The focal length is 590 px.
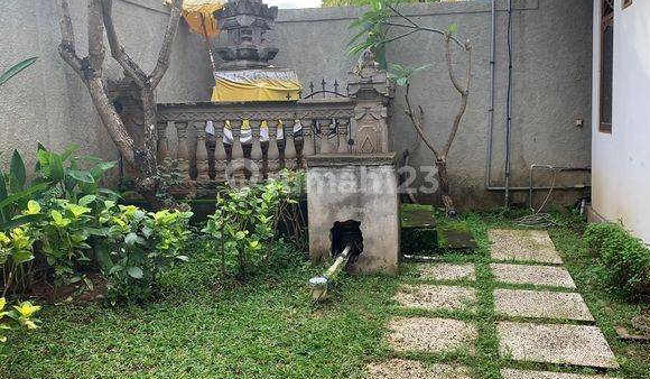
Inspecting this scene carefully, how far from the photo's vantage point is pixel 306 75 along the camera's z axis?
7.37 metres

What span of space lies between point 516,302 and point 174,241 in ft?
7.62

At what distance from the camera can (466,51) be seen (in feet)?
21.0

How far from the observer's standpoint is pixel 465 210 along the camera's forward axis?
7.11m

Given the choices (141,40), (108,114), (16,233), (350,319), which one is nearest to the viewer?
(16,233)

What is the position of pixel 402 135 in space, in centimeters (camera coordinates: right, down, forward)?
(95, -66, 712)

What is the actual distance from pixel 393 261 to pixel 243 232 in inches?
47.9

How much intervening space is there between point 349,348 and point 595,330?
1.50 meters

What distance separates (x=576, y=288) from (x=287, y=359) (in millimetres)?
2375

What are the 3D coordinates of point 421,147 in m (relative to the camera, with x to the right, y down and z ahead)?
(1.18, -0.51, 7.12)

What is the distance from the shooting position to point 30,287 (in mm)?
3994

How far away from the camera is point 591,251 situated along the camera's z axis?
514 cm

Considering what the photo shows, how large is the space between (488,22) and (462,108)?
3.86 ft

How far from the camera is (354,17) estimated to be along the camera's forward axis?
7152 mm

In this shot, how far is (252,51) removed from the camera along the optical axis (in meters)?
6.76

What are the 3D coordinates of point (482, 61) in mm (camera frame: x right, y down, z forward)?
(1855, -1512, 6864)

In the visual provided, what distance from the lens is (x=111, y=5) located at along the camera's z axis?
16.6 feet

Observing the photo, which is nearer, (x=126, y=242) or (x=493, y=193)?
(x=126, y=242)

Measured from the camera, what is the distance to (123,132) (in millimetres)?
5067

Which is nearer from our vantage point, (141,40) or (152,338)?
(152,338)

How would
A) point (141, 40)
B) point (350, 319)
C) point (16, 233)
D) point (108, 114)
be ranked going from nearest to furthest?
point (16, 233)
point (350, 319)
point (108, 114)
point (141, 40)

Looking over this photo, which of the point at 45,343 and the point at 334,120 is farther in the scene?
the point at 334,120

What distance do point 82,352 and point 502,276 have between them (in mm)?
3062
